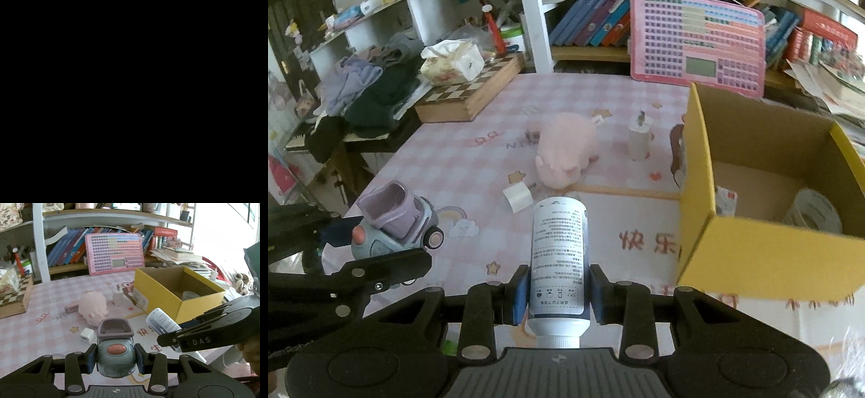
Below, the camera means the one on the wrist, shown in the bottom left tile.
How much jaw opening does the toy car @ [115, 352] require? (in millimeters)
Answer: 33 millimeters
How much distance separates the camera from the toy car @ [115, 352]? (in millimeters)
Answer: 119 millimeters
